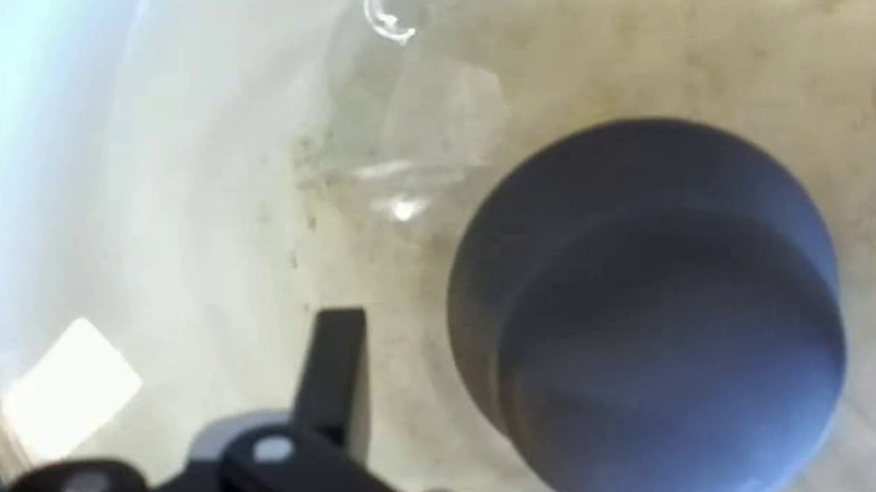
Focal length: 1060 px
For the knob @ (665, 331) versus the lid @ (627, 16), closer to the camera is the knob.
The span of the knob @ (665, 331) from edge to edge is 6.1 centimetres.
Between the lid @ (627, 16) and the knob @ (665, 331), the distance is 12.5 centimetres.
